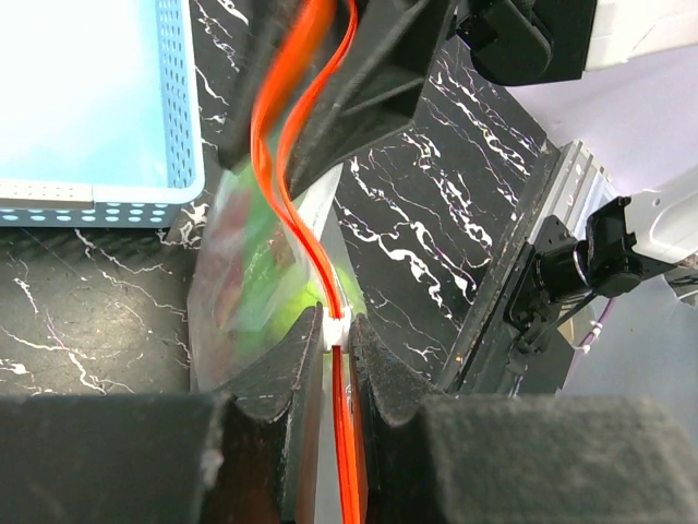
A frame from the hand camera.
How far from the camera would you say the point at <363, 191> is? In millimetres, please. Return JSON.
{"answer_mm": 452}
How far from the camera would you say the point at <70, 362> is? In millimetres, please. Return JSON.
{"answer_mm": 284}
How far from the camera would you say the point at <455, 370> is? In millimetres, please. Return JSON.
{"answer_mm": 439}
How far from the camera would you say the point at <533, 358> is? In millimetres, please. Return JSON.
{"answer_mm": 498}
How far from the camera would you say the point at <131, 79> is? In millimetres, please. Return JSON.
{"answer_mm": 364}
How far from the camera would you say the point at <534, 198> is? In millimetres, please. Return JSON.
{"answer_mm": 601}
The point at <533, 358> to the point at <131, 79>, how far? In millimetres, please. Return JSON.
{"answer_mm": 505}
